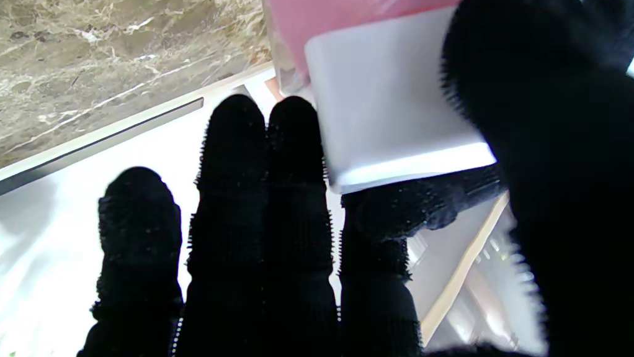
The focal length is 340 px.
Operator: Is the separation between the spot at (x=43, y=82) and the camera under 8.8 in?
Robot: No.
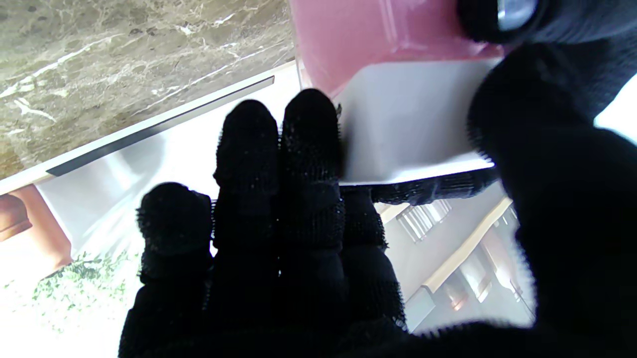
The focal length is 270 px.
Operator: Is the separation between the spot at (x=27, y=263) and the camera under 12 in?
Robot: No.
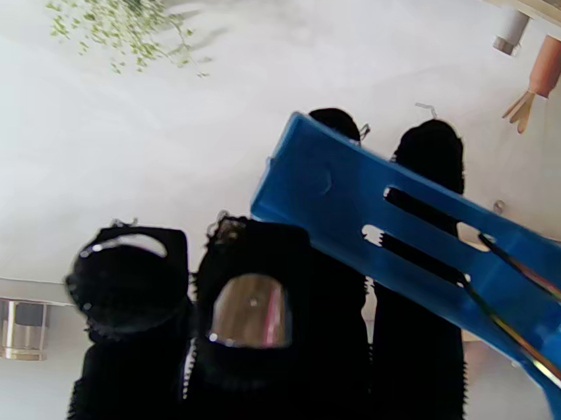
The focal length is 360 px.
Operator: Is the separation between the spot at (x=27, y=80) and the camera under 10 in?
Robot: No.
